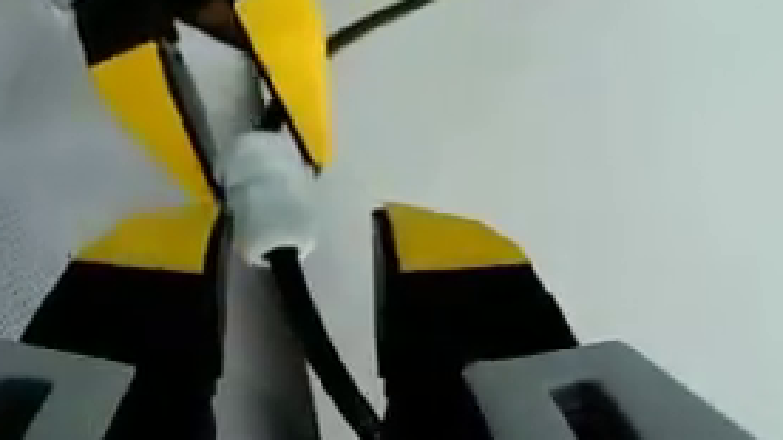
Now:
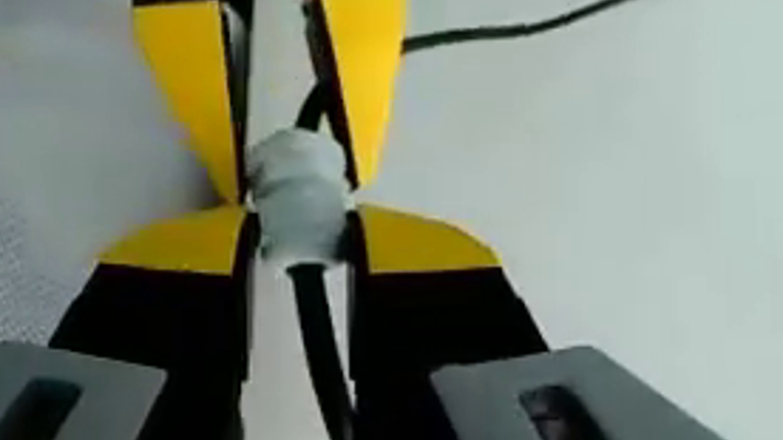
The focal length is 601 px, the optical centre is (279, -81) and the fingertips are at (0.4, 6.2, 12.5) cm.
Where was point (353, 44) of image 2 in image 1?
[273, 42]
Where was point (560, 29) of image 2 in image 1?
out of view
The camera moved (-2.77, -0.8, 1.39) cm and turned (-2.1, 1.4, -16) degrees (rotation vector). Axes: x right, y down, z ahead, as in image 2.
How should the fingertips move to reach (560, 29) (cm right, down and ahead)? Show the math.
Match in image 1: out of view, so can't triangulate
Depth by eye ~ 32.8 cm
Right of the camera ~ 16.8 cm
Down from the camera ~ 6.6 cm
Offset = (right, down, depth) - fingertips = (16.8, 6.6, 32.8) - (0.4, 6.2, 12.5) = (16.4, 0.4, 20.3) cm
Would closing now pinch that exact spot? no
